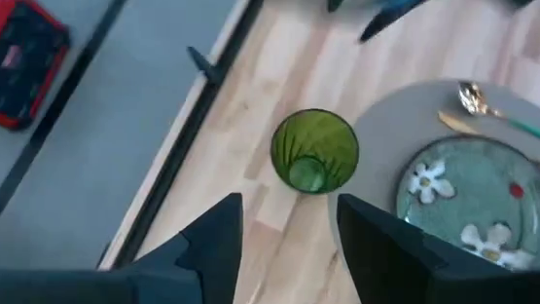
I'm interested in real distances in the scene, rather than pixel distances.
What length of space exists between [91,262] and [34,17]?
1020 mm

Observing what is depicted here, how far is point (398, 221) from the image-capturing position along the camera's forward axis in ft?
0.280

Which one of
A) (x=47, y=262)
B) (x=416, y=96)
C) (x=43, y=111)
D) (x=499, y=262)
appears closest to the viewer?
(x=499, y=262)

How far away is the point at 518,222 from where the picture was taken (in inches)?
16.78

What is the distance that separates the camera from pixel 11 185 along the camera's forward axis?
52.74 inches

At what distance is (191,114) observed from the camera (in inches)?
19.64

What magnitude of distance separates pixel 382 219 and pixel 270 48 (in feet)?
1.605

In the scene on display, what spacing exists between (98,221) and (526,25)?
1.445 meters

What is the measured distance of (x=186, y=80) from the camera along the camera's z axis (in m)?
1.428

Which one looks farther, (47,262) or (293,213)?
(47,262)

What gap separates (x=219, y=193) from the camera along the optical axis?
0.477 meters

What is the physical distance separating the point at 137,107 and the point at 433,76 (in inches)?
49.01

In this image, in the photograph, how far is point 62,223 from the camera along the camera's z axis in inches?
50.58

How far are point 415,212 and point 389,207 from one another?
3.5cm

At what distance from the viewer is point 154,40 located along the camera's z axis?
4.886 ft

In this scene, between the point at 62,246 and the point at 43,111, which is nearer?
the point at 62,246

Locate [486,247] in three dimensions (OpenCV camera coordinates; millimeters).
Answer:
(292, 129, 423)

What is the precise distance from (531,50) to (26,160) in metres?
1.734

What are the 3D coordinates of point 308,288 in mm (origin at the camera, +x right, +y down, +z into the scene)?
(54, 190, 435)

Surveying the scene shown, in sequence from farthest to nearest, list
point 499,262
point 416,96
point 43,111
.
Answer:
point 43,111 → point 416,96 → point 499,262

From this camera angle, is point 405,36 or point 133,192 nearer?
point 405,36

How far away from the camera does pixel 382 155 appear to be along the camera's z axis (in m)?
0.475

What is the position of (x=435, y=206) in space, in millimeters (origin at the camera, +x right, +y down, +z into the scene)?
(232, 76, 442)
